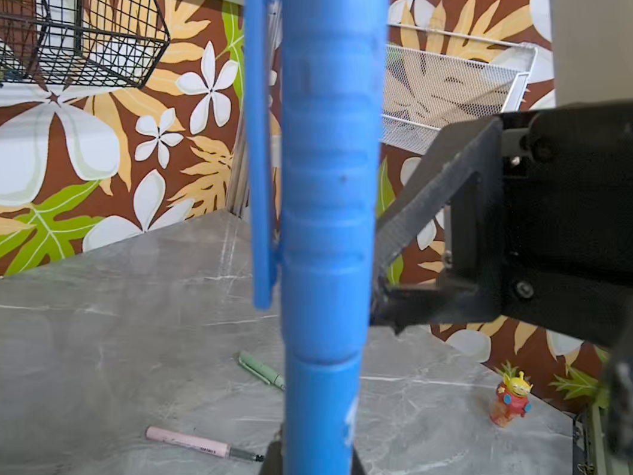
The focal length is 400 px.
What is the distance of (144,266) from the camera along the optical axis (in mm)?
621

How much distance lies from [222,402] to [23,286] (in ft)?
1.001

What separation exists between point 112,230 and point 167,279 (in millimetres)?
131

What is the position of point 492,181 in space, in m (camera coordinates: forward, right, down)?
(0.137, 0.059, -0.017)

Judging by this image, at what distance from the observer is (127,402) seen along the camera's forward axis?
422 mm

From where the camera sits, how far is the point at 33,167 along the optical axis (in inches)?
19.94

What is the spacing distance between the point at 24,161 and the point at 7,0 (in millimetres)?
171

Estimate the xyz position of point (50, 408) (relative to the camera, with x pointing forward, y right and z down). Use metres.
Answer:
(0.392, -0.263, 0.158)

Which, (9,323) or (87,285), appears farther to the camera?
(87,285)

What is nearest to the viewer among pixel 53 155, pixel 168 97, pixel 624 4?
pixel 624 4

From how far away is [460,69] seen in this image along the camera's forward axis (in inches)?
23.99

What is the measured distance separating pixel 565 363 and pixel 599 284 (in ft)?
2.070

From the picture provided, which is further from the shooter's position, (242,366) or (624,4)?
(242,366)

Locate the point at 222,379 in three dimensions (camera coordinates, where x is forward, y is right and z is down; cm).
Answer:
(48.1, -11.3, 15.9)

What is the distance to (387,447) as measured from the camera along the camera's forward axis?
46.6 centimetres

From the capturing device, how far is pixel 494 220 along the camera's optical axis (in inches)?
5.53

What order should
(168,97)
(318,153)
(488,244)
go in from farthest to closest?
(168,97) > (488,244) > (318,153)

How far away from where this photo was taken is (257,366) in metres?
0.502

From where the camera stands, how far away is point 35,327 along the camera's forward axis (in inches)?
18.41

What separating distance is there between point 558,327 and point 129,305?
1.735 ft

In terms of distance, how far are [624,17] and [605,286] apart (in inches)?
2.77

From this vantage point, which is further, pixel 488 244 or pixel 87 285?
pixel 87 285

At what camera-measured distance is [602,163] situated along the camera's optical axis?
11.7 cm
